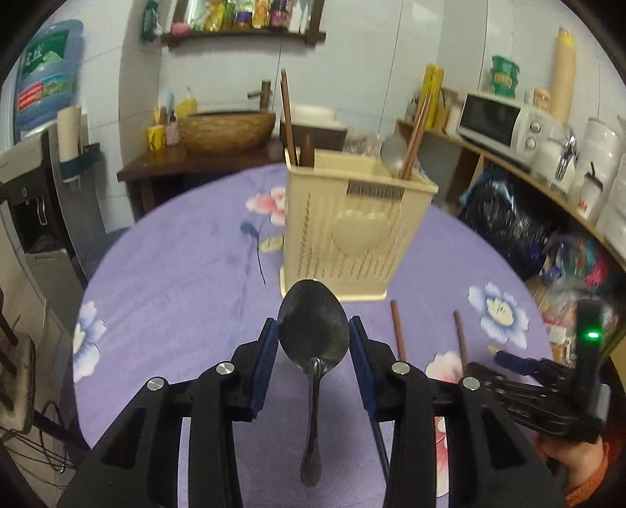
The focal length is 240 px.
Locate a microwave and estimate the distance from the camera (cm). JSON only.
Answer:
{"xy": [497, 121], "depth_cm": 61.7}

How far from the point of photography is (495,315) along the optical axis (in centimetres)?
28.9

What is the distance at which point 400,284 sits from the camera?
0.32 m

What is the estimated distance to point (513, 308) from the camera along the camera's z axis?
1.001 ft

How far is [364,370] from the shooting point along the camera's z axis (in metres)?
0.08

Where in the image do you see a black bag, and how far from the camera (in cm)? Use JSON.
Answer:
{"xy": [505, 231], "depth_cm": 59.0}

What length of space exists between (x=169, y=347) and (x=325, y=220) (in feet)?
0.64

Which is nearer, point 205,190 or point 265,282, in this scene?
point 265,282

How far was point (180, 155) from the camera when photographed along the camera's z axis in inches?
28.06

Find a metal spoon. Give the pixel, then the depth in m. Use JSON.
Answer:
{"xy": [313, 332], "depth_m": 0.113}

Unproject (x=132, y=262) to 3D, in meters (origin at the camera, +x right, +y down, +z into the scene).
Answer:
(-0.257, 0.000, 0.271)

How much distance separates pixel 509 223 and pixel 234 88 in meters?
1.25

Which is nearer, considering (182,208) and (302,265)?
(302,265)

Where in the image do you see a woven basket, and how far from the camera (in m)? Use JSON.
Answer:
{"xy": [227, 129], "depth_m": 0.648}

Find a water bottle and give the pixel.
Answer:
[47,74]

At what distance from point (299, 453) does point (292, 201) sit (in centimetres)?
20.6

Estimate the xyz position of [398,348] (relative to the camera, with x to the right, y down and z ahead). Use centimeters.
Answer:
(9.1, 9.3, 23.6)

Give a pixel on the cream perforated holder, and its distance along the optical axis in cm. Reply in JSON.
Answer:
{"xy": [352, 235], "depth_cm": 21.9}

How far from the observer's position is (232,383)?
0.234ft

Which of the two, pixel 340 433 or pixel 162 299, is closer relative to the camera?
pixel 340 433

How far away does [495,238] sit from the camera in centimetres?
62.0

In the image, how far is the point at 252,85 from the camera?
88.1 centimetres

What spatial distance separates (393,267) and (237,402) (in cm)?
22.8
